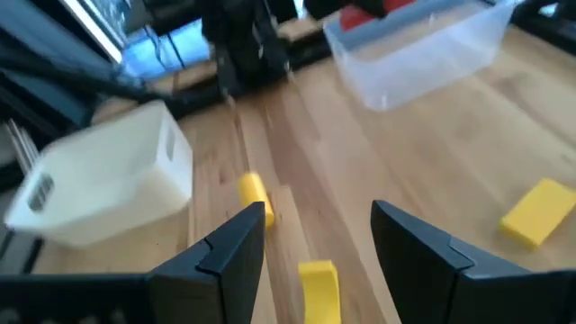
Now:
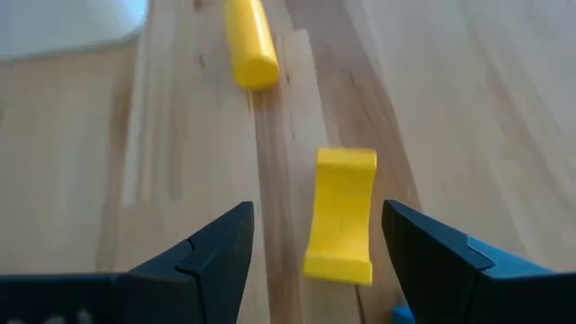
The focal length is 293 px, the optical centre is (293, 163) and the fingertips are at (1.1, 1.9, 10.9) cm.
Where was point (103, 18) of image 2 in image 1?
[168, 200]
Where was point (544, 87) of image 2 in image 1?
[440, 198]
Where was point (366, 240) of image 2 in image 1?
[338, 318]
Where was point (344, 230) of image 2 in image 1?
[325, 313]
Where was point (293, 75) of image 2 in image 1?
[284, 214]
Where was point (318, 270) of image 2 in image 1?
out of view
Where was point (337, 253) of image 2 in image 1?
out of view
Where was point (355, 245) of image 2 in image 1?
[331, 322]
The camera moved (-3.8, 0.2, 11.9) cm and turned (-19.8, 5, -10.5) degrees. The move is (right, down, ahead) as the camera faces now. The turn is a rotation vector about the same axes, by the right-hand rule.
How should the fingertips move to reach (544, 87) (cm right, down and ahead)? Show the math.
In image 1: (440, 198)
Lens distortion: small
With the camera's turn undone = (440, 198) rotated by (19.8, -5, 10.5) degrees = (410, 120)
Parallax in x = 410 - 544 = -134 px
Pixels from centre = 410 - 293 = 117 px
Depth = (focal length · move right - pixels from centre · move ahead) / parallax = (293 · (-3.8) - 117 · 11.9) / (-134) = (-1113.4 - 1392.3) / (-134) = -2505.7 / (-134) = 18.7 cm
Right of the camera ≈ 16.3 cm
Down from the camera ≈ -4.9 cm
From the fingertips = (right, down, depth) - fingertips = (16.3, -4.9, 18.7) - (1.1, 1.9, 10.9) = (15.2, -6.8, 7.8) cm
Between the fingers? no
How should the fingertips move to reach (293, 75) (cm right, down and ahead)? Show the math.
In image 1: (284, 214)
Lens distortion: small
With the camera's turn undone = (284, 214) rotated by (19.8, -5, 10.5) degrees = (258, 107)
Parallax in x = 258 - 293 = -35 px
Pixels from centre = 258 - 293 = -35 px
Depth = (focal length · move right - pixels from centre · move ahead) / parallax = (293 · (-3.8) - (-35) · 11.9) / (-35) = (-1113.4 - (-416.5)) / (-35) = -696.9 / (-35) = 19.9 cm
Right of the camera = (x - centre x) · depth / focal length = (293 - 293) · 19.9 / 293 = 0.0 cm
Down from the camera = (y - centre y) · depth / focal length = (75 - 163) · 19.9 / 293 = -6.0 cm
From the fingertips = (right, down, depth) - fingertips = (0.0, -6.0, 19.9) - (1.1, 1.9, 10.9) = (-1.1, -7.9, 9.0) cm
Between the fingers? no
